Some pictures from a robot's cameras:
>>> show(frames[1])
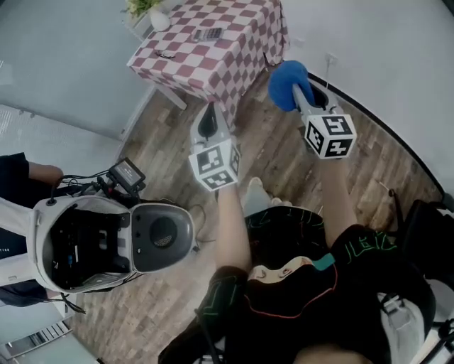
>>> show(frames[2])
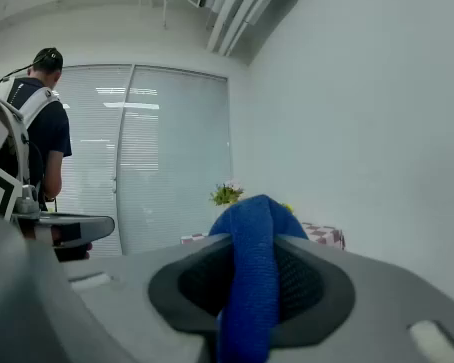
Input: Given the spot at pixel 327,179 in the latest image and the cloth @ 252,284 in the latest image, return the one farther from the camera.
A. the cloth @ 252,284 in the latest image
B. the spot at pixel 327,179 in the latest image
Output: B.
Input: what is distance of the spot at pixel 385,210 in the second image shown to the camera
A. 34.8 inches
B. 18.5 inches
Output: B.
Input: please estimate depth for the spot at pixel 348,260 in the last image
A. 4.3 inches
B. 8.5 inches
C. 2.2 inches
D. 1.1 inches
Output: C.
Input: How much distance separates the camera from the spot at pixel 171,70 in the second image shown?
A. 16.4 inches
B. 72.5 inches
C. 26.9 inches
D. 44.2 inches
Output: D.
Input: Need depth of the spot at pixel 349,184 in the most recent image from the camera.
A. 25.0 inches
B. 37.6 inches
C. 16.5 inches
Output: A.
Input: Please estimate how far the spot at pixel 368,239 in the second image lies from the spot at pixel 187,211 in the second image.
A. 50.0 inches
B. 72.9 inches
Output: A.
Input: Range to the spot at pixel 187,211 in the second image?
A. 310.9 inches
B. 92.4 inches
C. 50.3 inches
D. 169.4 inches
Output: C.
